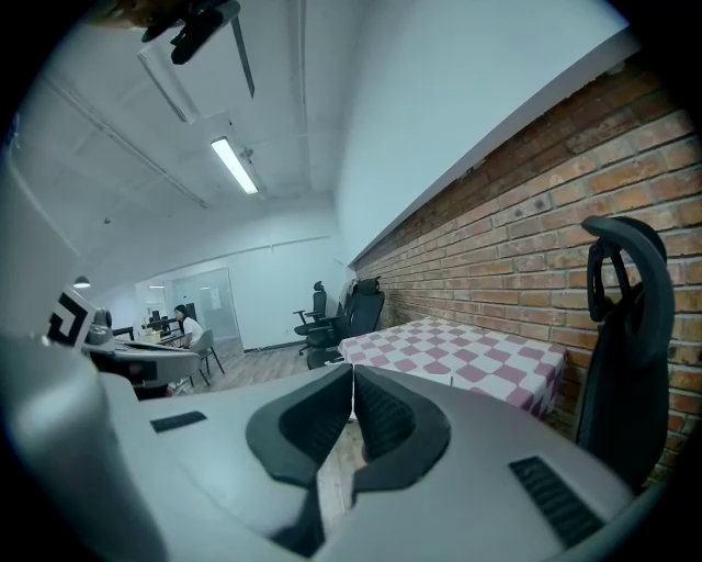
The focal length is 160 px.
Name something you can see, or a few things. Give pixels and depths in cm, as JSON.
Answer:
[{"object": "checked table", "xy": [467, 351], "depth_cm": 49.8}]

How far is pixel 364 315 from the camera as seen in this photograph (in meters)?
1.52

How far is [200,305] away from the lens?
3211mm

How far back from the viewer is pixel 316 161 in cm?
239.1

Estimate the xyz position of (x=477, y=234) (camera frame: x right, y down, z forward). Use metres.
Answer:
(0.535, -0.200, 0.596)

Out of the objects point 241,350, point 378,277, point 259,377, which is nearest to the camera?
point 378,277

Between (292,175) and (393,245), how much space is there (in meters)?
2.60

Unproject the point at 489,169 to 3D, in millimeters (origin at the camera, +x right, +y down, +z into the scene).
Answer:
(520, -423, 448)

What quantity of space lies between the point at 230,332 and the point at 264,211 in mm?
2910

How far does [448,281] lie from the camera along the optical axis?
836 mm

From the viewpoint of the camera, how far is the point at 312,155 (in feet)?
7.26

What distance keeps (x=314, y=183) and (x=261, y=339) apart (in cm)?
335.5

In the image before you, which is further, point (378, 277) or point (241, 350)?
point (241, 350)

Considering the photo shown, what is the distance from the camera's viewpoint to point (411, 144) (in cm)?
66.1

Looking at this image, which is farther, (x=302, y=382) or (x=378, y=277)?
(x=378, y=277)

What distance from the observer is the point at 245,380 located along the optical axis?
6.114ft

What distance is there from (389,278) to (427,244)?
721mm

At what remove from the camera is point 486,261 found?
1.894ft
